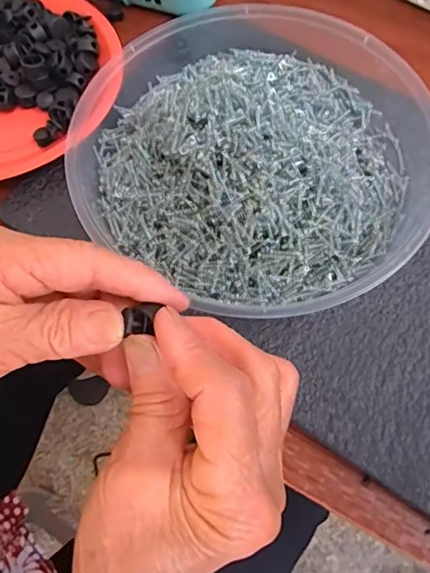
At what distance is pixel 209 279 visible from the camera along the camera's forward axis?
0.30 m

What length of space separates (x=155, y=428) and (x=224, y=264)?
13.4cm

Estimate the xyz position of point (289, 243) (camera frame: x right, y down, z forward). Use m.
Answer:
(0.045, -0.028, 0.299)

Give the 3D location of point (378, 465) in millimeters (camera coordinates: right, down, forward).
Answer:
(88, 95, 269)

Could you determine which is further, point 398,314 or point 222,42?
point 222,42

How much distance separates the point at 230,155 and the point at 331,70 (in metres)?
0.13

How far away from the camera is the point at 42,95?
36.9cm

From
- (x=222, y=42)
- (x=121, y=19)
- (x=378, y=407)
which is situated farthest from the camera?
(x=121, y=19)

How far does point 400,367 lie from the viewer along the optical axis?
0.29 m

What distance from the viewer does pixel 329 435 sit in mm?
275

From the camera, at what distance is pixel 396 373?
287 millimetres

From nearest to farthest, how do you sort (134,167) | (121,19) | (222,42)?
(134,167) → (222,42) → (121,19)

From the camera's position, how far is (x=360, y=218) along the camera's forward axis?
309mm

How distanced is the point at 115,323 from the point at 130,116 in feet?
0.65

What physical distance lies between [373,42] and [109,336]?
0.28 metres

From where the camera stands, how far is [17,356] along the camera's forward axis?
0.627 ft

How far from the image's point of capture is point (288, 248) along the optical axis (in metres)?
0.30

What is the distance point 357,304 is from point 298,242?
5.3cm

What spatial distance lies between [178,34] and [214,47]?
2.9cm

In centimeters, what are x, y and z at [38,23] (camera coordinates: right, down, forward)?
(-13.6, -20.3, 37.1)

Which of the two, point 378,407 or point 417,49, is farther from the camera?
point 417,49

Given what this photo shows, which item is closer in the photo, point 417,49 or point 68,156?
point 68,156

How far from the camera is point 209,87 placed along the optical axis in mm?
307
